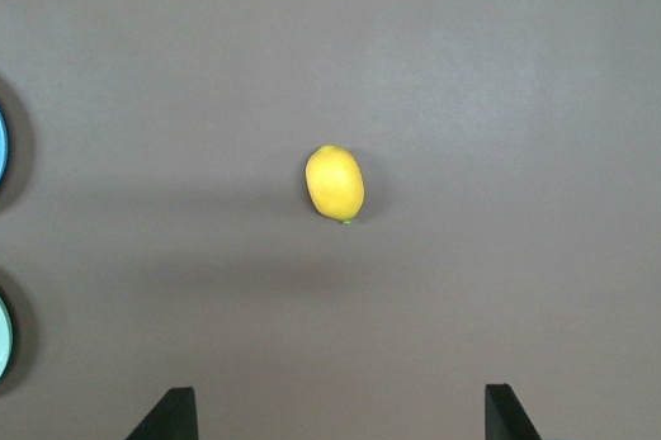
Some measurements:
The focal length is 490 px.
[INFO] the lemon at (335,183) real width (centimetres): 6.3
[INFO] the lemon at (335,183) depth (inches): 21.0
